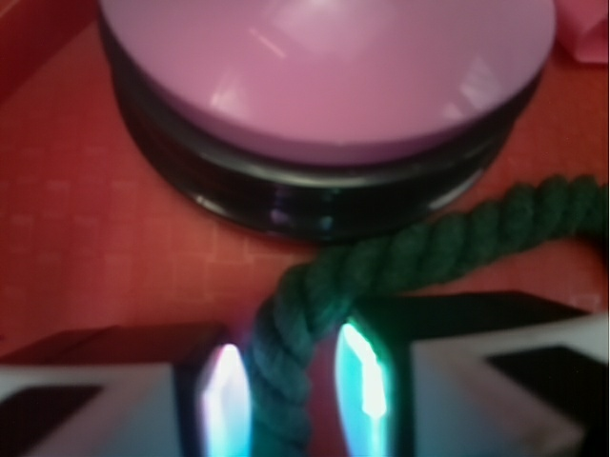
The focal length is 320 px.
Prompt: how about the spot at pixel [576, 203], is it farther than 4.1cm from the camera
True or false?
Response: True.

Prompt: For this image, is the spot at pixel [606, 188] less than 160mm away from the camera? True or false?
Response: True.

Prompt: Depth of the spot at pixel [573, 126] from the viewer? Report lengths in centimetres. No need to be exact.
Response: Approximately 7cm.

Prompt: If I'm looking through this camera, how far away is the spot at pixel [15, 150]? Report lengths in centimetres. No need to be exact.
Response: 7cm, roughly.

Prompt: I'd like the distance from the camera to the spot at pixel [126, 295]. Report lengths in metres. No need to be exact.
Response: Looks like 0.07m.

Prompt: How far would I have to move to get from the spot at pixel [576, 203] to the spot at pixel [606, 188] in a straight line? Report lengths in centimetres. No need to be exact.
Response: It's about 1cm.

